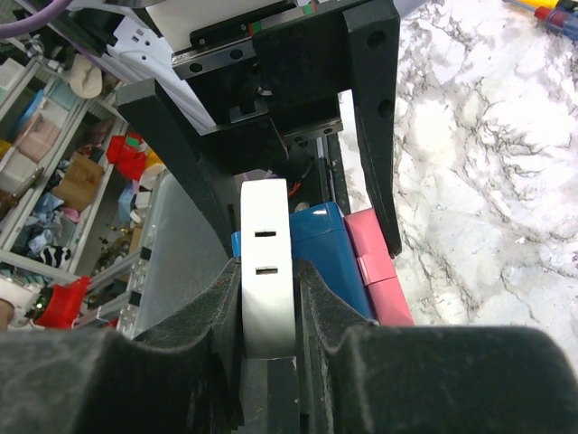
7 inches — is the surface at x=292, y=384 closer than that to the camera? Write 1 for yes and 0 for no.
0
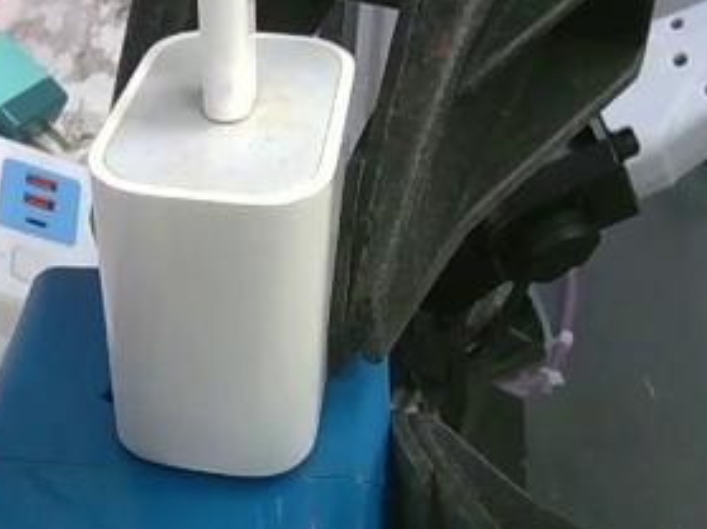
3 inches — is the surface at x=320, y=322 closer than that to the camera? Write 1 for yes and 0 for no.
0
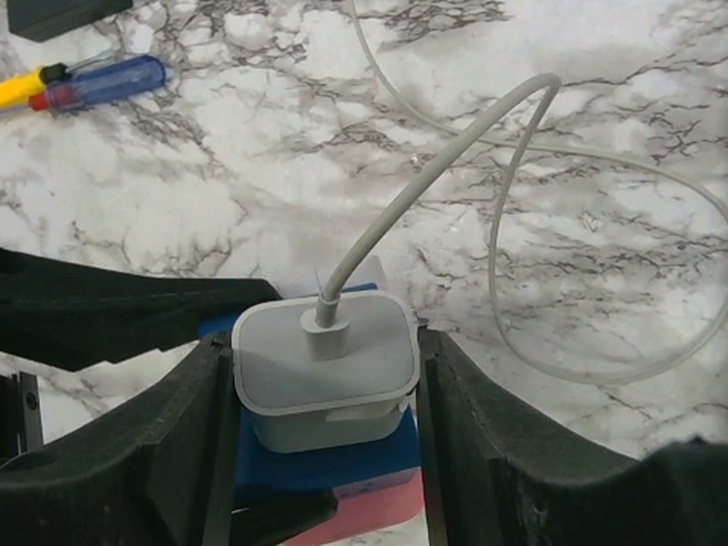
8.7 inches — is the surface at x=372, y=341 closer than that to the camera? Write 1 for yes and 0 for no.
1
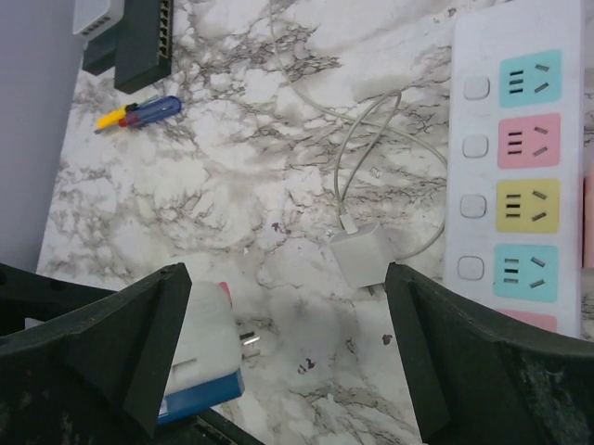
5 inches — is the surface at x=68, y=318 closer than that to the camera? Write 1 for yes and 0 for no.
1
